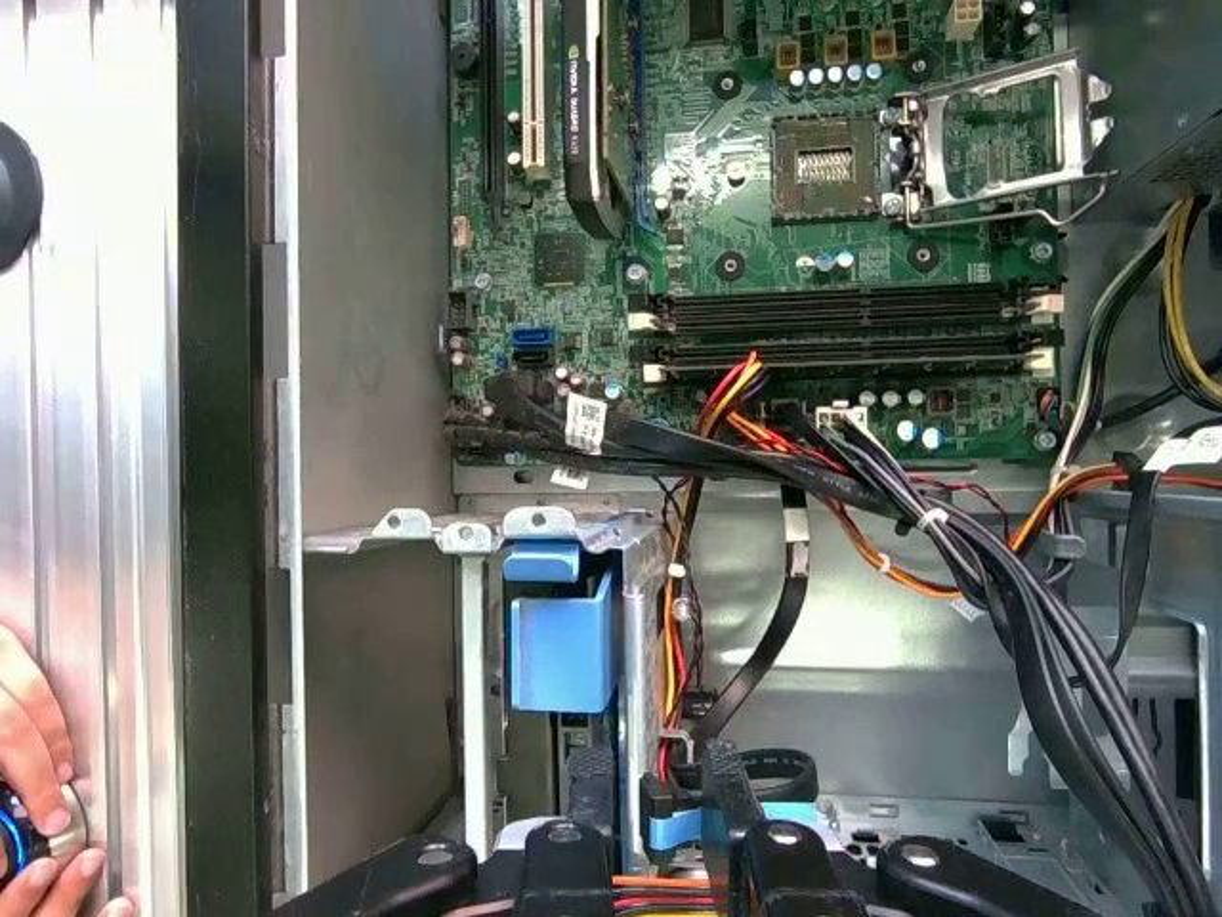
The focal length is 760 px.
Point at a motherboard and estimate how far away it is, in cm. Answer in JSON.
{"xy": [694, 180], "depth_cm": 31.1}
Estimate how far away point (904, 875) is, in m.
0.103
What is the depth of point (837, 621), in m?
0.317
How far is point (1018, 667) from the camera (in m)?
0.205
